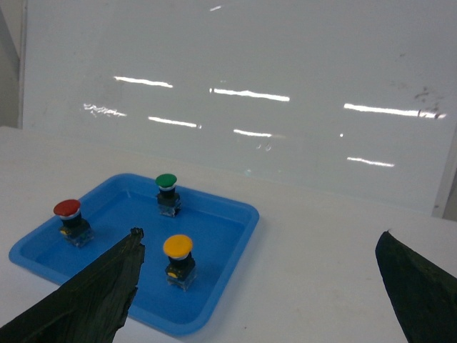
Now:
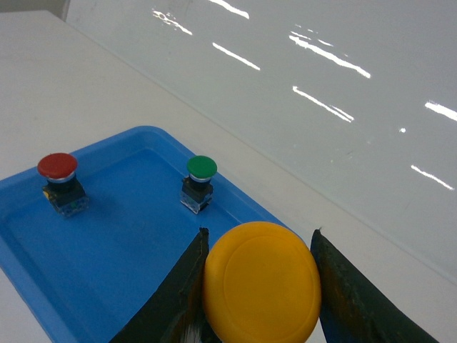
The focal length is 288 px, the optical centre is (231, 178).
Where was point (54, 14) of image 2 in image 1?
[11, 126]
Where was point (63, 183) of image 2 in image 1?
[74, 218]
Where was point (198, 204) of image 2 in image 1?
[173, 208]
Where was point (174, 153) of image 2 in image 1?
[144, 185]
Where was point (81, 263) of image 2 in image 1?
hidden
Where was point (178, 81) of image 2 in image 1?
[130, 141]
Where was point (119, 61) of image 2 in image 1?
[78, 142]
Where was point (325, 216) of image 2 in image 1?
[268, 192]
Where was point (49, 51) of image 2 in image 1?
[19, 152]
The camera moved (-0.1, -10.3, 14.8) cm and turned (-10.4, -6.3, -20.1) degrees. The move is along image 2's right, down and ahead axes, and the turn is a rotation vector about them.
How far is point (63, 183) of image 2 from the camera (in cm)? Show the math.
Same point in image 1: (74, 218)
Lens distortion: small
With the camera's turn undone = (74, 218) rotated by (10.4, 6.3, 20.1) degrees = (116, 117)
Shift in y = 117 − 183 = -66 px
Pixels from centre = 117 − 178 = -61 px
Depth = (focal length × move down − pixels from centre × move ahead) ÷ shift = (288 × (-10.3) − (-61) × 14.8) ÷ (-66) = (-2966.4 − (-902.8)) ÷ (-66) = -2063.6 ÷ (-66) = 31.3 cm
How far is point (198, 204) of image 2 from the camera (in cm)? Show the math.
Same point in image 1: (173, 208)
Lens distortion: small
With the camera's turn undone = (173, 208) rotated by (10.4, 6.3, 20.1) degrees = (207, 140)
Shift in y = 140 − 204 = -64 px
Pixels from centre = 140 − 178 = -38 px
Depth = (focal length × move down − pixels from centre × move ahead) ÷ shift = (288 × (-10.3) − (-38) × 14.8) ÷ (-64) = (-2966.4 − (-562.4)) ÷ (-64) = -2404 ÷ (-64) = 37.6 cm
